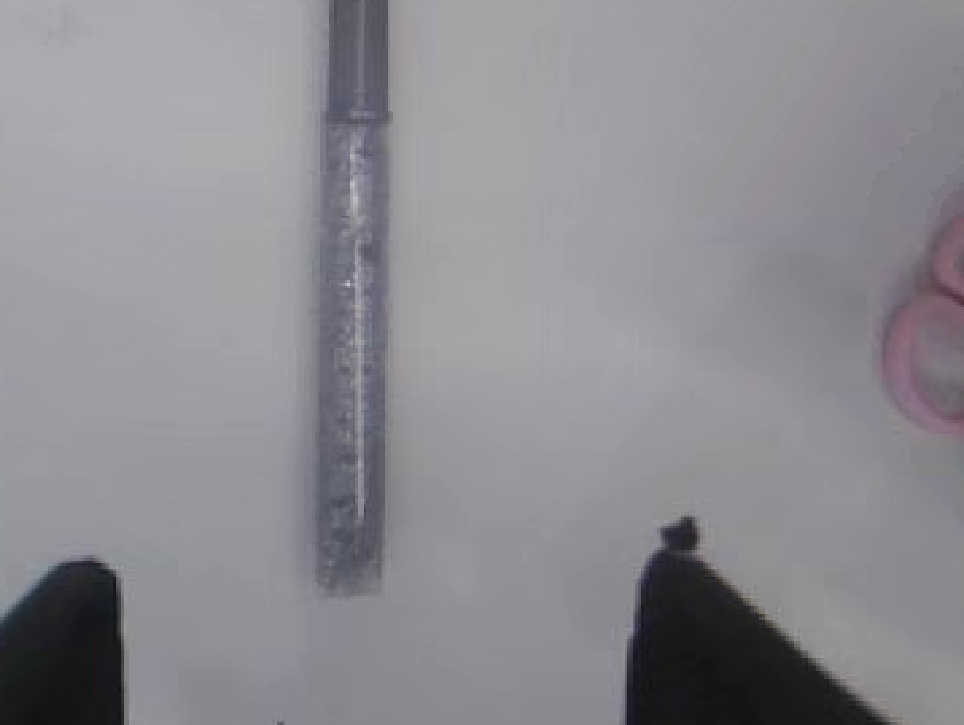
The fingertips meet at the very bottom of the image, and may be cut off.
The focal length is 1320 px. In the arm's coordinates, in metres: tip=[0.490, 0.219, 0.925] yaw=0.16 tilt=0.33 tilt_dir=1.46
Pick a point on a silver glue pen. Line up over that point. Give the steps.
Silver glue pen: pixel (351, 278)
Where the gripper would land: (297, 438)
Error right in the picture ≈ 0.009 m
Error up in the picture ≈ 0.033 m
Picture right, in the arm's axes = (cos(yaw), sin(yaw)) = (cos(0.16), sin(0.16)) = (0.987, 0.159)
Picture up, in the arm's axes = (-sin(yaw), cos(yaw)) = (-0.159, 0.987)
Move = error right * picture right + error up * picture up = 0.009 * (0.987, 0.159) + 0.033 * (-0.159, 0.987) = (0.004, 0.034) m
Goal = tip + move = (0.490, 0.219) + (0.004, 0.034) = (0.494, 0.253) m
Length of the move = sqrt(0.004^2 + 0.034^2) = 0.034 m
Lined up before moving (within 0.02 m)? 0.034 >= 0.02, so no
